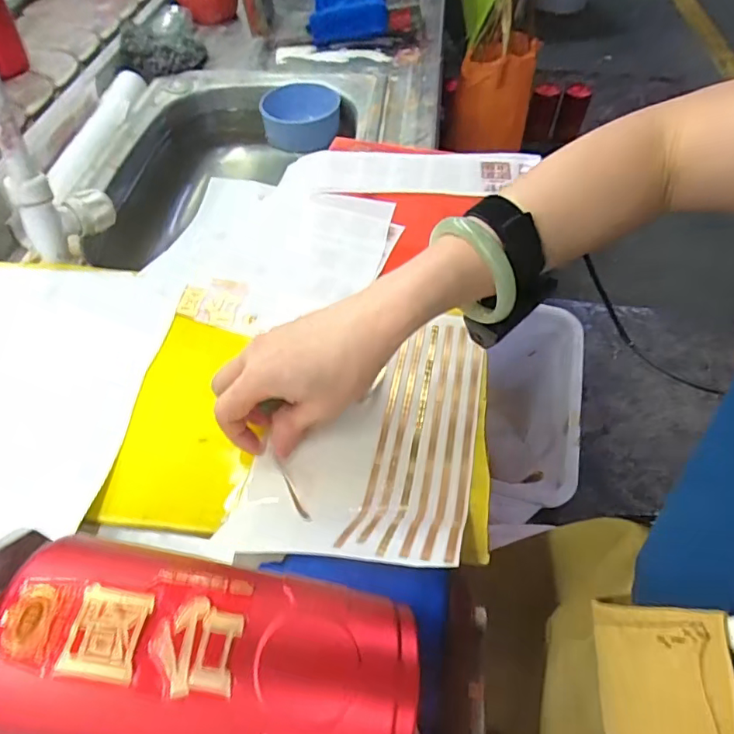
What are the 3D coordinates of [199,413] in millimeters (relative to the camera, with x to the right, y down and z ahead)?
(-132, 37, 409)

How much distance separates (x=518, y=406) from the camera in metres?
1.145

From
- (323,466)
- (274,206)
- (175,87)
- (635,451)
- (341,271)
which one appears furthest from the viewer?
(635,451)

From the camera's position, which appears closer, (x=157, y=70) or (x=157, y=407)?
(x=157, y=407)

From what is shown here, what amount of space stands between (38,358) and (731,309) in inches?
61.01

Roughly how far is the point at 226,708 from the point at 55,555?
0.318ft

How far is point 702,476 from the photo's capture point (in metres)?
0.229

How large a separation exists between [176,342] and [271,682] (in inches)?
12.53

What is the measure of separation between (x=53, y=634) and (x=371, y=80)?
2.585 feet

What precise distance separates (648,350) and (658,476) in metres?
0.382

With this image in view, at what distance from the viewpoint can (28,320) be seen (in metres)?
0.497

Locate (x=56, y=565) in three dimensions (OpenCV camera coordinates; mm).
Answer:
(-129, 82, 213)

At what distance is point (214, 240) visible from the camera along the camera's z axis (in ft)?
1.780

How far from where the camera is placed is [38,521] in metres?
0.456

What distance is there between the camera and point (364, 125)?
68.2cm

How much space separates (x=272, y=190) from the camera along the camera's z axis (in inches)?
23.04

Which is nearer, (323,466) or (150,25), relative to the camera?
(323,466)

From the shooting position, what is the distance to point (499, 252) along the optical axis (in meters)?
0.319

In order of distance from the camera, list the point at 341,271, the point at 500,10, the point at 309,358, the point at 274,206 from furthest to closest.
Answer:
the point at 500,10 > the point at 274,206 > the point at 341,271 > the point at 309,358

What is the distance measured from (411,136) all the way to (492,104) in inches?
18.98

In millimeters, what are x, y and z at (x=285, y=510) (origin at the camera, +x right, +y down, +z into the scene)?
(-56, 98, 353)

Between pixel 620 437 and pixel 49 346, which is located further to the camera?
pixel 620 437

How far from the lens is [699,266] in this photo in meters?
1.321
